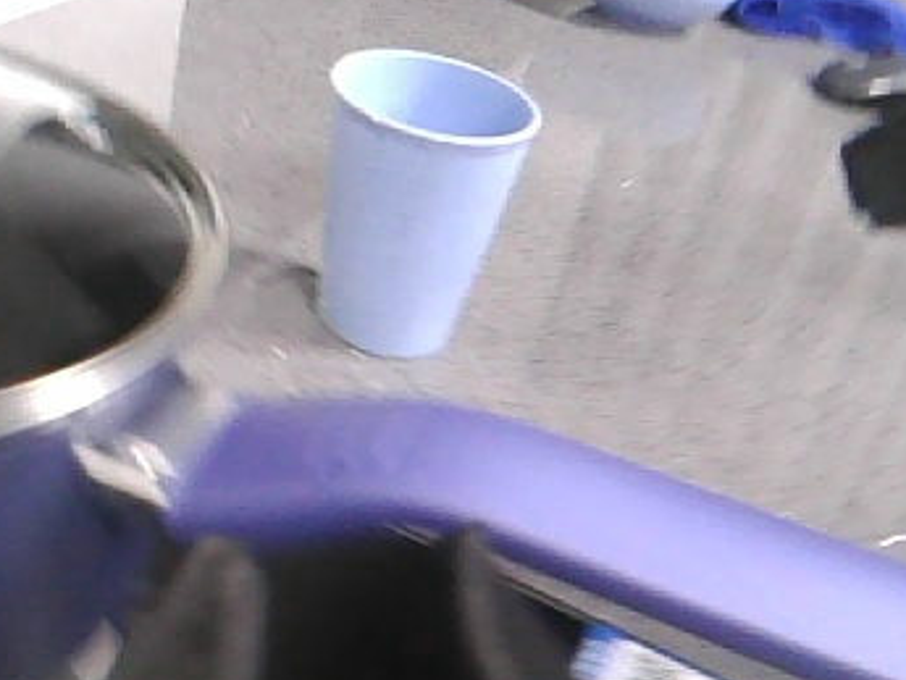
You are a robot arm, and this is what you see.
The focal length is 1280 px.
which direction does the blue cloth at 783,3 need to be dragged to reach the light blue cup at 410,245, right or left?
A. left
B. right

A

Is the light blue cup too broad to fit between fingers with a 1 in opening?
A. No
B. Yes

B

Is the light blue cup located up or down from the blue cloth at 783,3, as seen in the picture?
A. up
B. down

B

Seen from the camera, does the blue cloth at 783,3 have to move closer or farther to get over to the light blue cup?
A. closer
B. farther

A

